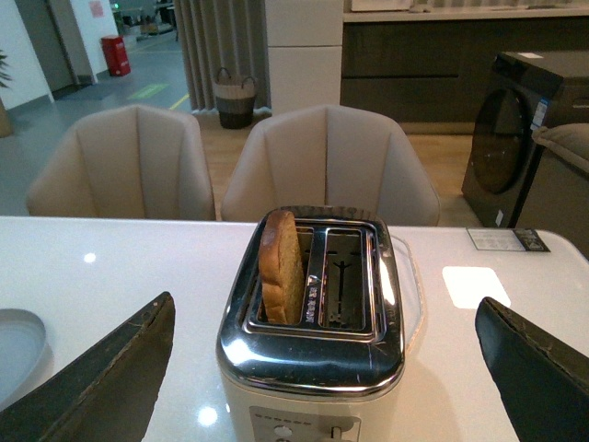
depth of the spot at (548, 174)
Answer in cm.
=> roughly 149 cm
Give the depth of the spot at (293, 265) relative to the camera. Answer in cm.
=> roughly 35 cm
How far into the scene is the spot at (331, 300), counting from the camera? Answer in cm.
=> roughly 44 cm
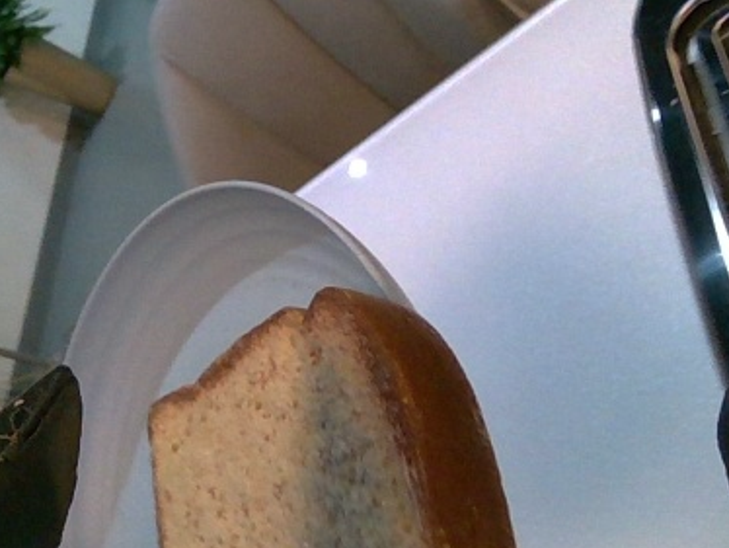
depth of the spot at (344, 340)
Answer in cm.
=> roughly 15 cm
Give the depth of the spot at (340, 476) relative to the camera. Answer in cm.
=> roughly 15 cm
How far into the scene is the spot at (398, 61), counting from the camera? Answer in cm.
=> roughly 88 cm
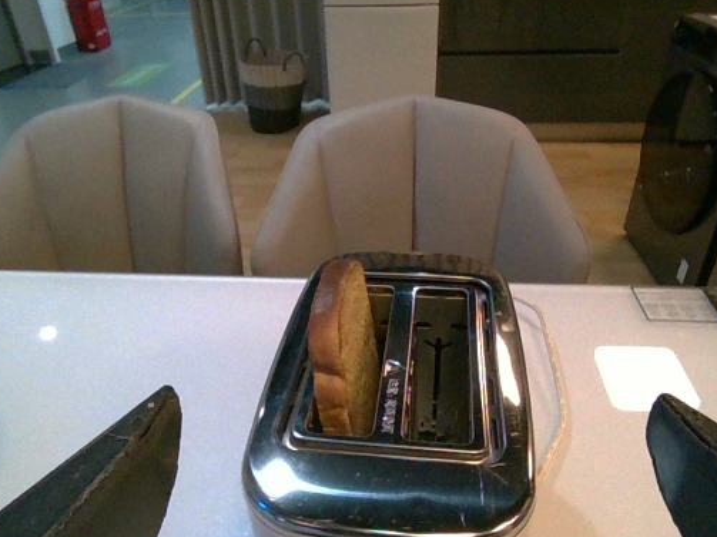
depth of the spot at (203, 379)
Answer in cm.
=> roughly 61 cm
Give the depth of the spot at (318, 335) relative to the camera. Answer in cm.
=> roughly 31 cm
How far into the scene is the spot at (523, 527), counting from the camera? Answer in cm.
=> roughly 26 cm
